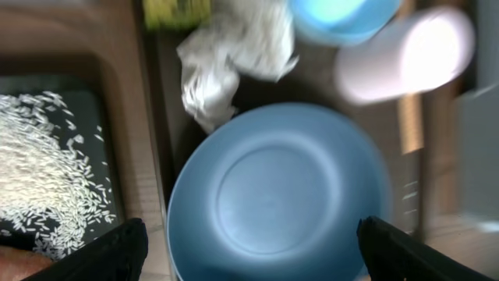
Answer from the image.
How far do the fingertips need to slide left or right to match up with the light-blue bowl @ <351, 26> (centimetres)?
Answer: right: 8.5 cm
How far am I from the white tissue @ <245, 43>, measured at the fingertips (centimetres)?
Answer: ~16.1 cm
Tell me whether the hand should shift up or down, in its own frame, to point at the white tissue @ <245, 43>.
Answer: up
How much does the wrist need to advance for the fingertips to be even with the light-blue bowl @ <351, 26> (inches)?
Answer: ~6.5 in
